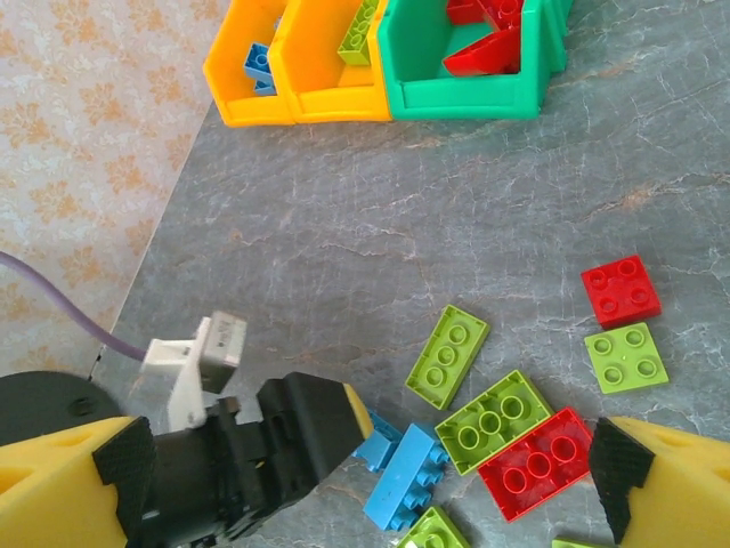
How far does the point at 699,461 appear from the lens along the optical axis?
2.74 inches

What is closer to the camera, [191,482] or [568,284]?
[191,482]

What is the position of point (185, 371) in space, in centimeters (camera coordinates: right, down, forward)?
(-11.2, 6.1, 26.9)

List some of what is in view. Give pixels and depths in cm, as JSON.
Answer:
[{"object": "long lime brick", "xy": [448, 355], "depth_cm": 30.2}, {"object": "small lime", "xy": [627, 357], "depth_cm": 23.3}]

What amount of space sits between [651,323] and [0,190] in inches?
26.34

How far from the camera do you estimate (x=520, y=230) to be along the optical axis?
30.9 centimetres

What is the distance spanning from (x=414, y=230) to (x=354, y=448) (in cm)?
18.0

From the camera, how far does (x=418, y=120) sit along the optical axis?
15.47 inches

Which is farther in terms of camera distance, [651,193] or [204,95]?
[204,95]

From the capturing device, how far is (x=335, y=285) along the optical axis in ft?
1.270

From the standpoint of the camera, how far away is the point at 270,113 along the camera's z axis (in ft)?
1.507

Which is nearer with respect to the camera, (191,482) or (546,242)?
(191,482)

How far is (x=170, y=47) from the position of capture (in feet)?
2.098

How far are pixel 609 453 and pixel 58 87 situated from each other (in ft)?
2.247

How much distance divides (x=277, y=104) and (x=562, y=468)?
0.394 metres

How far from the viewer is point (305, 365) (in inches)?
14.90

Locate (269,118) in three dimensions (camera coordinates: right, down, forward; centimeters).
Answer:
(-10.4, -15.9, 46.4)

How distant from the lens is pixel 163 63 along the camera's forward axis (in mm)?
636
